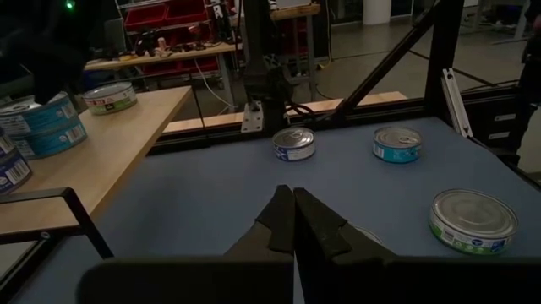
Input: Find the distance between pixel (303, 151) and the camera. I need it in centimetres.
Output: Its depth is about 53.2 cm.
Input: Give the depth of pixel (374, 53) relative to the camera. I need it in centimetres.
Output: Pixel (374, 53) sits about 405.9 cm away.
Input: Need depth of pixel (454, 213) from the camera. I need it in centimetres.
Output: About 32.8 cm from the camera.
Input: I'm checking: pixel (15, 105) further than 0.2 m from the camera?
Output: Yes.
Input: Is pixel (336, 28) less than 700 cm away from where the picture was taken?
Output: Yes.
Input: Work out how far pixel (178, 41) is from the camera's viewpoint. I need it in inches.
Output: About 122.0 in.
